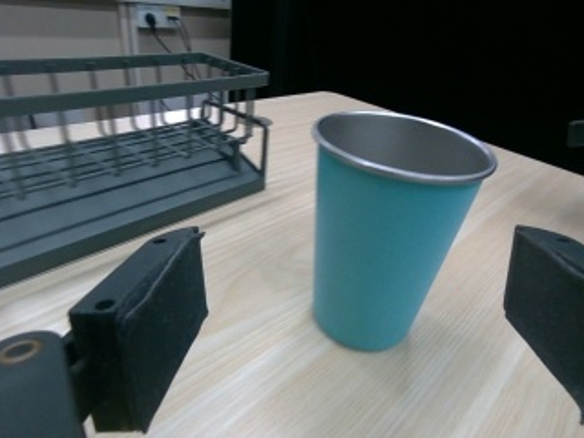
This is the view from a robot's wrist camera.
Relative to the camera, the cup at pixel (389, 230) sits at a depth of 6.5 inches.
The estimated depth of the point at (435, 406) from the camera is 7.4 inches.
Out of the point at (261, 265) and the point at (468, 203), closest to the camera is the point at (468, 203).
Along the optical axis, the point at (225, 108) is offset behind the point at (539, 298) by 11.4 inches.
